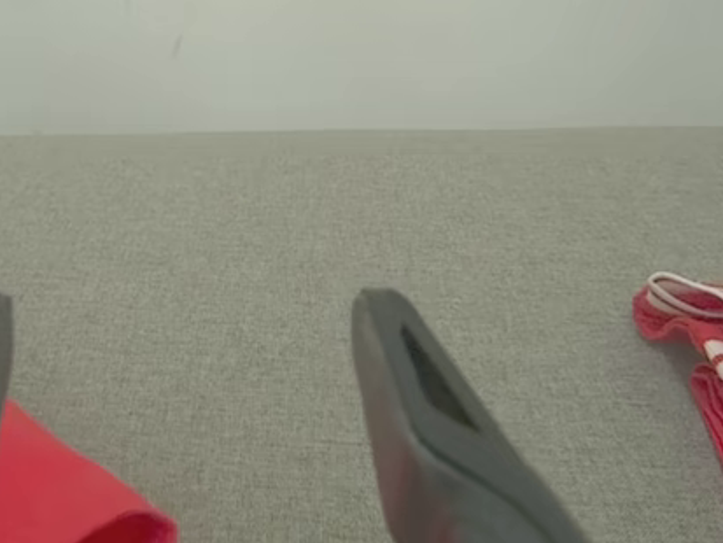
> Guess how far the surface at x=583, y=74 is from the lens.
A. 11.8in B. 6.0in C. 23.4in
C
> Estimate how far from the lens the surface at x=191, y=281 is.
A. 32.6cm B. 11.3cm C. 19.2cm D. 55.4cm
A
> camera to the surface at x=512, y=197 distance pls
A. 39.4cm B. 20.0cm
A
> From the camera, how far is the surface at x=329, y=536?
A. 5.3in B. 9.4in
B
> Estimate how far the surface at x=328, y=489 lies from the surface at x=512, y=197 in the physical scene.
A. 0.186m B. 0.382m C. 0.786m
A
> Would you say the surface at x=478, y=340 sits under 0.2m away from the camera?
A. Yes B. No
B
